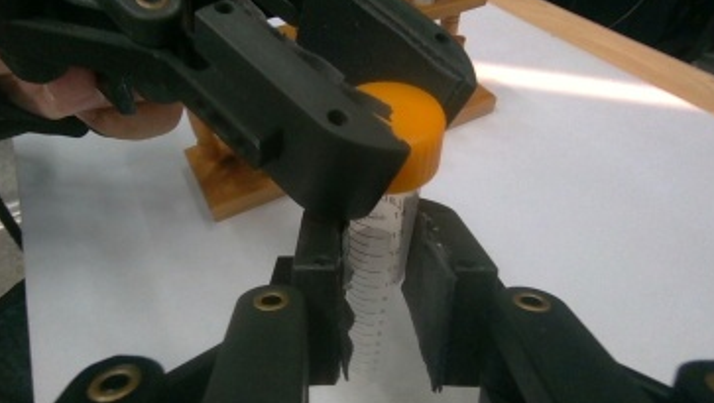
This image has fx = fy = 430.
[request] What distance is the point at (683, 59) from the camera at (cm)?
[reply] 147.5 cm
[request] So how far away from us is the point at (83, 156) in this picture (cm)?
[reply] 32.8 cm
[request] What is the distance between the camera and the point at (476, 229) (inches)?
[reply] 10.9 in
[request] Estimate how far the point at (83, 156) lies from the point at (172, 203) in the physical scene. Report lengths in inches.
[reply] 4.0 in
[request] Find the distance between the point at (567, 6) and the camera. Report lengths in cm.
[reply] 141.5 cm
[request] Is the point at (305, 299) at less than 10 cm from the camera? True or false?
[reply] true
